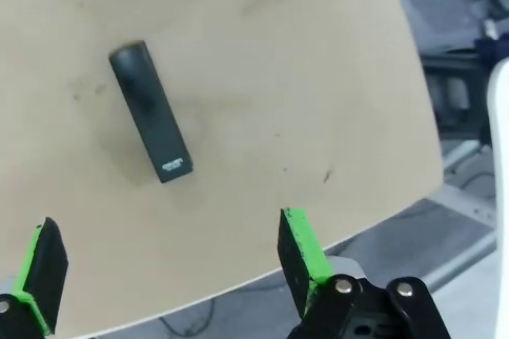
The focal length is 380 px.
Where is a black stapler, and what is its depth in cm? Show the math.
Location: (149, 111)
Edge pixels: (124, 46), (178, 176)
Apparent size = √((178 − 124)² + (176 − 46)²) = 141 px
Real size ≈ 10.9 cm
Distance = focal length × real size ÷ apparent size = 380 × 10.9 ÷ 141 = 29.4 cm
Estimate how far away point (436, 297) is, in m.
1.377
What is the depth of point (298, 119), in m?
0.347
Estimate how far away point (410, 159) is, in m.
0.370
